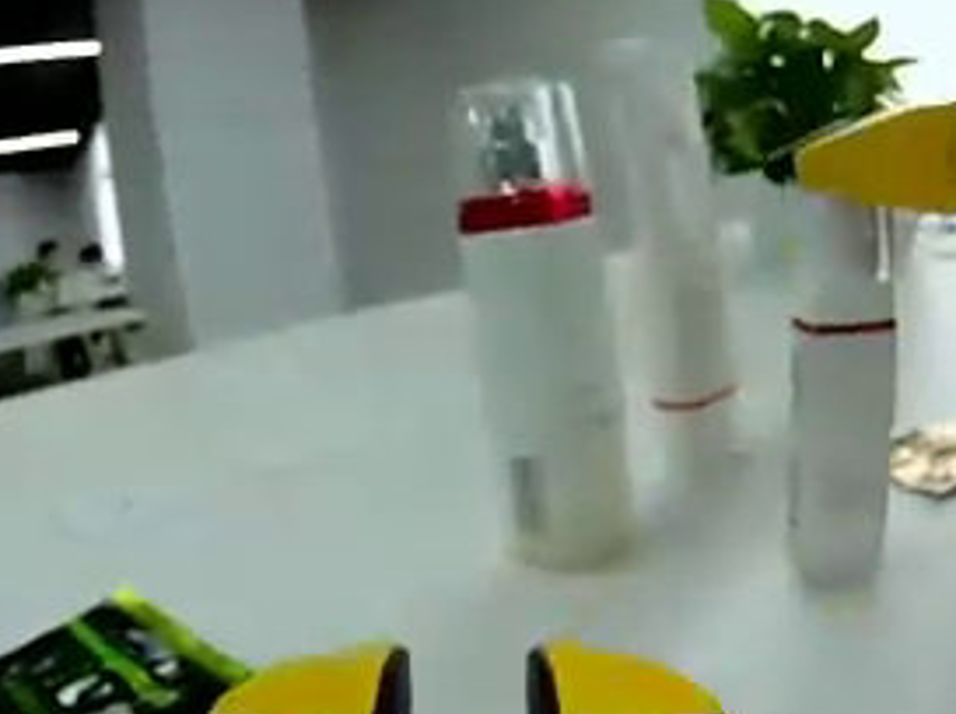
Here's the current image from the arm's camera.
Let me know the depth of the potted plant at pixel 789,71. The camera sees the potted plant at pixel 789,71 at a depth of 83.4 cm.
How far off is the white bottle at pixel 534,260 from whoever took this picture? In this image, the depth of the white bottle at pixel 534,260 is roughly 23.2 cm.
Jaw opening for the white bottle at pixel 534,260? The white bottle at pixel 534,260 measures 4.4 cm across.
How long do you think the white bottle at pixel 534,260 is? Based on the photo, the length of the white bottle at pixel 534,260 is estimated at 16.4 cm.
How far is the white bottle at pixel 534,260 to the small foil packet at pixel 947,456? The distance of the white bottle at pixel 534,260 from the small foil packet at pixel 947,456 is about 19.4 cm.
